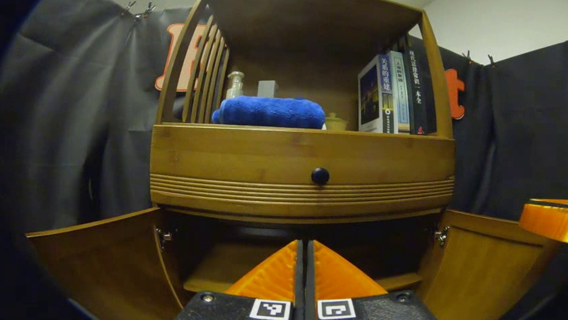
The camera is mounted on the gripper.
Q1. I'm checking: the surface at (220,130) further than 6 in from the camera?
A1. yes

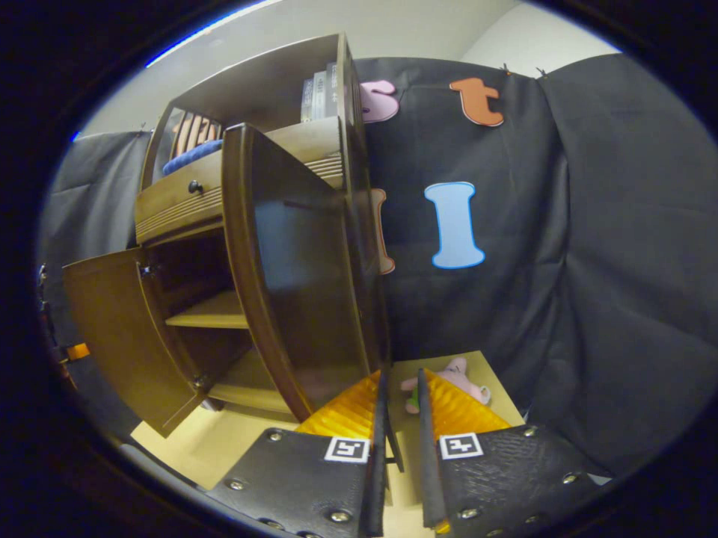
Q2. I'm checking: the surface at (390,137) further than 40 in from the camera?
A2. no

